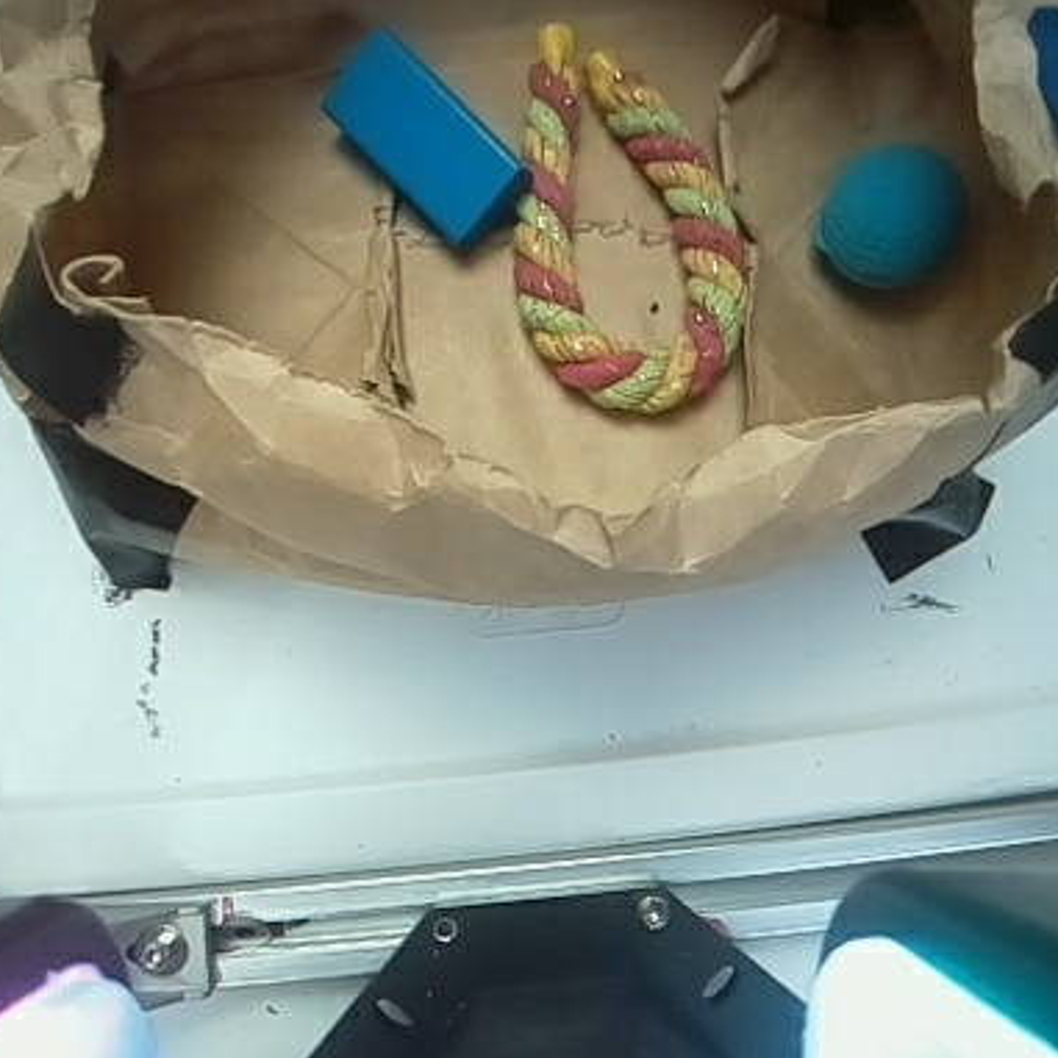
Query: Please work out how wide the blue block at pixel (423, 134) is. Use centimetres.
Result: 2.9 cm.
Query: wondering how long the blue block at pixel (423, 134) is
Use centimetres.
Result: 6.5 cm.
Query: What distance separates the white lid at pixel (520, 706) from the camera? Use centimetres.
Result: 27.1 cm.
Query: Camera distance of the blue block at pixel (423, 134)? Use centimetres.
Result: 26.0 cm.
